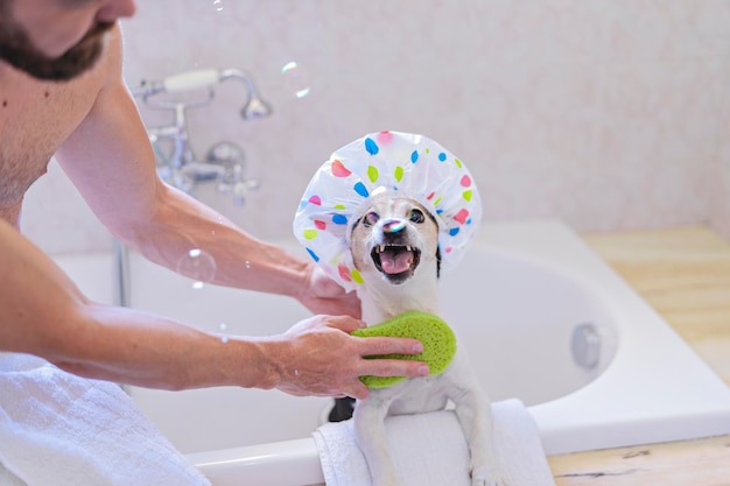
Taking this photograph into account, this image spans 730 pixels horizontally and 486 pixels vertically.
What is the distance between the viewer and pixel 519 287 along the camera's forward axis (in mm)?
1718

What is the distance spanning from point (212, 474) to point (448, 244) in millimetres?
376

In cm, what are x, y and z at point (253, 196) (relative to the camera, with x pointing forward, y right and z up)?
(172, -21, 9)

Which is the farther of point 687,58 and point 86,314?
point 687,58

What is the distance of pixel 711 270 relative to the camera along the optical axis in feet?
5.55

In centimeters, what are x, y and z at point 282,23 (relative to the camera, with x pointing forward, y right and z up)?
(165, -15, 39)

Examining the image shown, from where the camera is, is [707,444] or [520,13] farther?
[520,13]

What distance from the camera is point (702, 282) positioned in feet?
5.39

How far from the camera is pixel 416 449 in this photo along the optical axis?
104 cm

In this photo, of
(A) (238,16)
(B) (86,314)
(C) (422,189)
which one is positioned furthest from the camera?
(A) (238,16)

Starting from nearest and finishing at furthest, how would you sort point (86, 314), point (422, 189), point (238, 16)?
point (86, 314), point (422, 189), point (238, 16)

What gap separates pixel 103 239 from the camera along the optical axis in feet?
5.31

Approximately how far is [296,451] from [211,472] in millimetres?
100

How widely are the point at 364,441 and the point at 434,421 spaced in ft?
0.28

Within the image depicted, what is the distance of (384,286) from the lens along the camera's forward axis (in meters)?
1.01

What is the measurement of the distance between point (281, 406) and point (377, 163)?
1.34ft

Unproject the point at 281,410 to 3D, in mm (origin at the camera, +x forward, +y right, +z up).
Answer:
(1272, -114, -230)

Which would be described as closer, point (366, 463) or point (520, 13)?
point (366, 463)

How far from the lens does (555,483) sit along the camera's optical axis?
3.59 ft

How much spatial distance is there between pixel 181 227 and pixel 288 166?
1.85ft

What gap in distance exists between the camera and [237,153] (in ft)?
5.54

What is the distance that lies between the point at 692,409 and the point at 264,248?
59 centimetres

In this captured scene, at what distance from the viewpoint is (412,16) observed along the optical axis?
1688 mm
